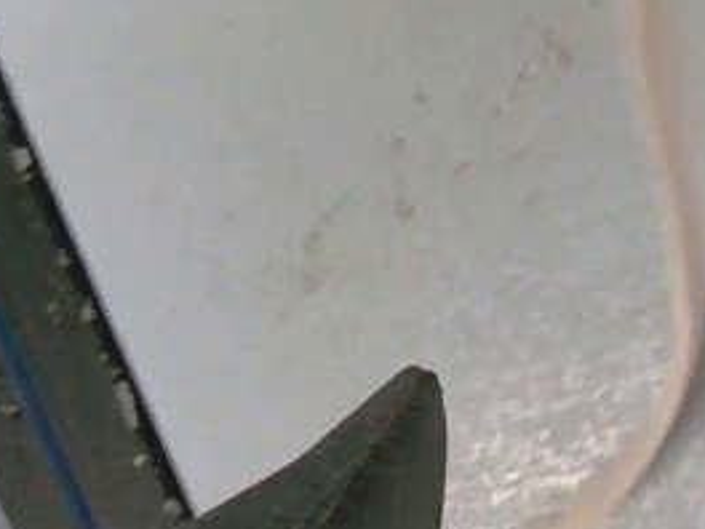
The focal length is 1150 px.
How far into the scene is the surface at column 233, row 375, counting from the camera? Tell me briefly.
Somewhere near 12.5 inches.
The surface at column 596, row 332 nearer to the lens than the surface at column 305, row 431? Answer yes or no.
Yes.
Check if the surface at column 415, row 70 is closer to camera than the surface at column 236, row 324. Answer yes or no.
Yes.
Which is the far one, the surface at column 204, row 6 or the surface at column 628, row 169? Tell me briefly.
Looks like the surface at column 204, row 6.
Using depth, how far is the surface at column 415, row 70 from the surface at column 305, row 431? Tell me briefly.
4.3 inches
